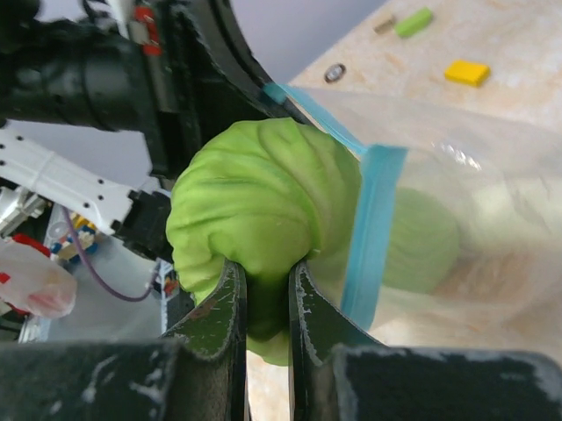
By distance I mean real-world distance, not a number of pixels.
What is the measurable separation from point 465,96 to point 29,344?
1.702 feet

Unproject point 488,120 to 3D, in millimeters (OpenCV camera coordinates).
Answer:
(233, -101, 421)

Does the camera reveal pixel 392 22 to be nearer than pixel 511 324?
No

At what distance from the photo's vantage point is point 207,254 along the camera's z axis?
5.28 inches

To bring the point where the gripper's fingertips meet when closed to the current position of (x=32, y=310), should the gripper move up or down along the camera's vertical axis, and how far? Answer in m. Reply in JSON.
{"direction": "down", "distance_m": 0.176}

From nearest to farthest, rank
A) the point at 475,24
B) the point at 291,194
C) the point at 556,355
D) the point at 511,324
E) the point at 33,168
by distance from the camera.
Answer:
the point at 291,194, the point at 556,355, the point at 511,324, the point at 33,168, the point at 475,24

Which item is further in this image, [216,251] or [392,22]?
[392,22]

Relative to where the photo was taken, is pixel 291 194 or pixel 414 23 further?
pixel 414 23

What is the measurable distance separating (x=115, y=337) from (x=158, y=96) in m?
0.587

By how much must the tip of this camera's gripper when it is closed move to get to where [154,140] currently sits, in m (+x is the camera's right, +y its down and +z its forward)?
(-0.063, -0.058, 0.051)

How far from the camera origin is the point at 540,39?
439 millimetres

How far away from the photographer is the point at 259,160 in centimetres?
13.4

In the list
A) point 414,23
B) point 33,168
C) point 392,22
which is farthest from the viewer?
point 392,22

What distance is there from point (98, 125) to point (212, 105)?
0.067m

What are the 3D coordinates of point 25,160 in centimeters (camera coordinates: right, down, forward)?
(-30.7, -6.1, 45.4)

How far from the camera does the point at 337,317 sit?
3.41 inches

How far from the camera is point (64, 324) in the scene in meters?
0.780

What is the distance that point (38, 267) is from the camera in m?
0.753

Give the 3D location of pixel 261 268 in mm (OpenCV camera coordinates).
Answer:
(-6, 19, 123)

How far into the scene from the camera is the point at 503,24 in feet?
1.582

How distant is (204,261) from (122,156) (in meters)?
0.766

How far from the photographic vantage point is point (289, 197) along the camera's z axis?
0.431 ft

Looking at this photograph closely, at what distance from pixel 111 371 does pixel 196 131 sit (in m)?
0.183

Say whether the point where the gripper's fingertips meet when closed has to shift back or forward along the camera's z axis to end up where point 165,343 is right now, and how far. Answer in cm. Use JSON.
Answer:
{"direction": "back", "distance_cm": 11.6}

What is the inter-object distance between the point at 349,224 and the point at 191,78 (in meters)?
0.108

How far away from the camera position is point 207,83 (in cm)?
19.4

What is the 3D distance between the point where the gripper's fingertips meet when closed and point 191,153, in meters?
0.095
